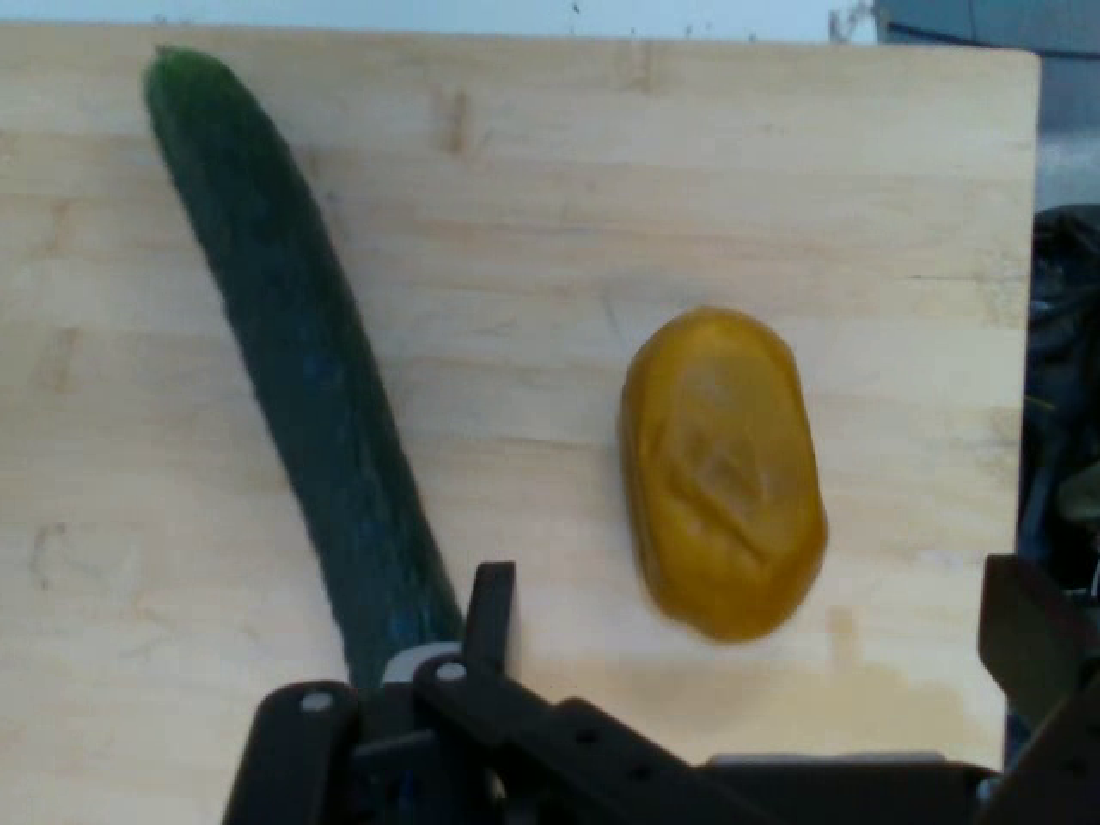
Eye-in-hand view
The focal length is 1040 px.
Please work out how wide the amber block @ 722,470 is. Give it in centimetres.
That'd be about 5 centimetres.
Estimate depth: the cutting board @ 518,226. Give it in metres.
It's about 0.36 metres away.
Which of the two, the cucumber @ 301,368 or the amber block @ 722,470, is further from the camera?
The cucumber is further away.
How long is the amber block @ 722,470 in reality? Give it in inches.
Looks like 4 inches.
